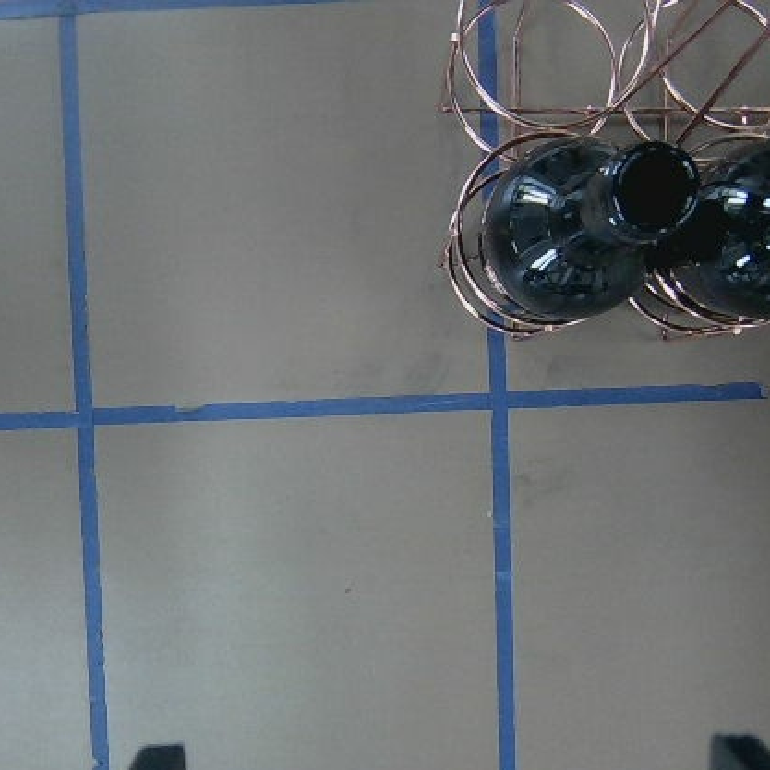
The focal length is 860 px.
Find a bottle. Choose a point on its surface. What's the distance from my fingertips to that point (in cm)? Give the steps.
Where the fingertips would meet: at (441, 752), depth ≈ 16.0 cm
Bottle: at (541, 266), depth ≈ 33.4 cm
Forward = object depth - fingertip depth = 33.4 - 16.0 = 17.4 cm
Right of the fingertips ≈ 5.2 cm
Down from the fingertips ≈ -12.6 cm
Distance = sqrt(forward^2 + right^2 + down^2) = sqrt(17.4^2 + 5.2^2 + (-12.6)^2) = 22.1 cm
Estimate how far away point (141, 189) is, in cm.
50.2
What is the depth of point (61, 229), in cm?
50.4
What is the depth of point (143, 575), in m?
0.514
